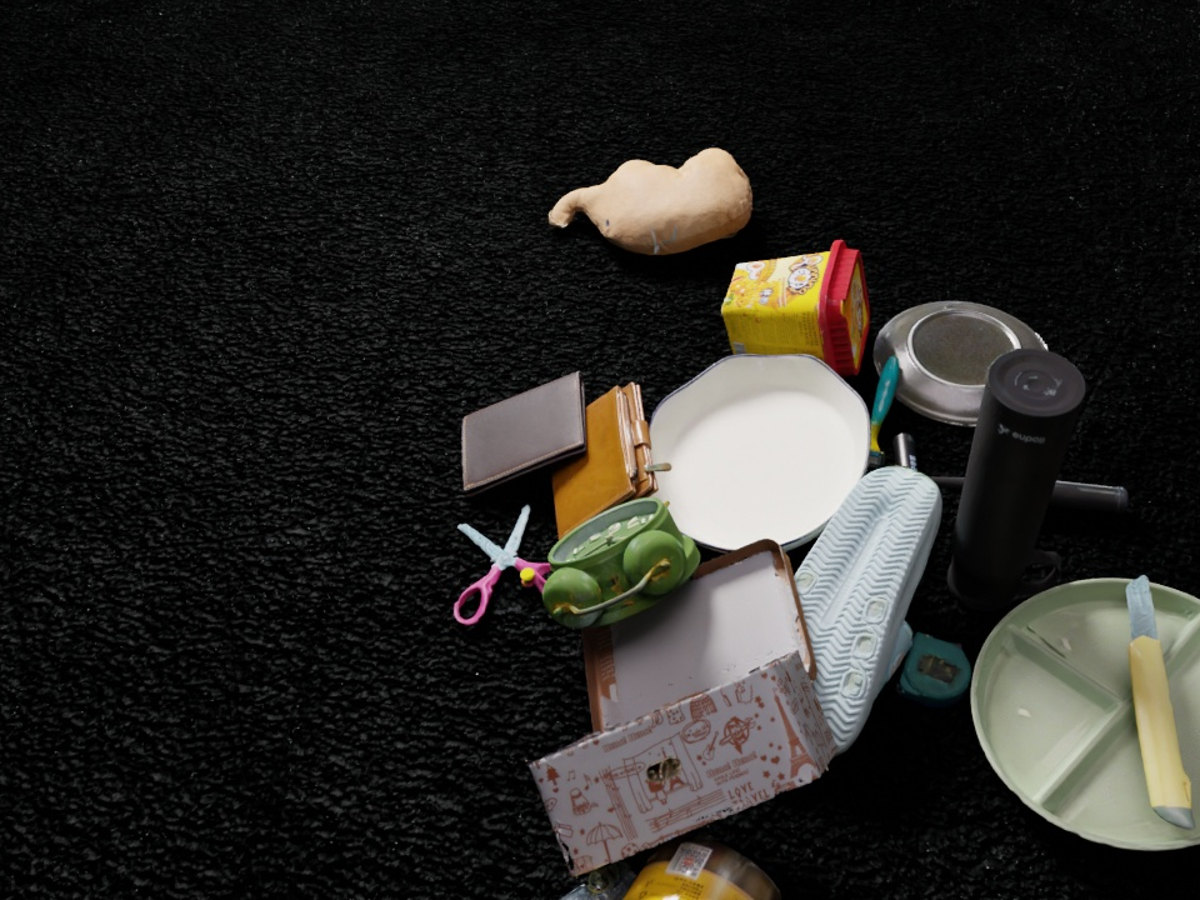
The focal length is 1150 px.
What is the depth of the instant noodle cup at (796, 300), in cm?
112.1
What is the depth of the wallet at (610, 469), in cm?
100.5
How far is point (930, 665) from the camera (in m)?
0.89
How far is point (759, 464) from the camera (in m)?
0.99
